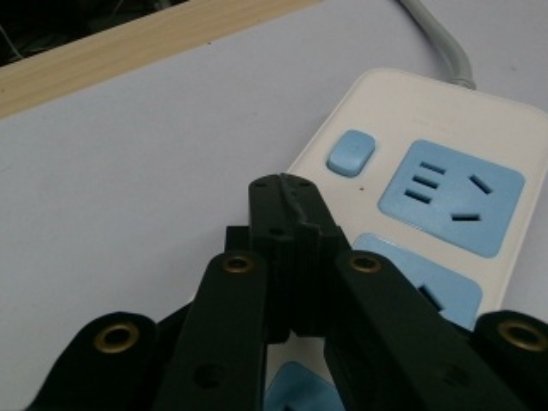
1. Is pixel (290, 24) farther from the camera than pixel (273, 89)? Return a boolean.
True
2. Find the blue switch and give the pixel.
(351, 153)
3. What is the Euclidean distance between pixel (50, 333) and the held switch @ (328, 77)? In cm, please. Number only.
Not in the image
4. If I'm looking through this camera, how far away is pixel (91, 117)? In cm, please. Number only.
19.2
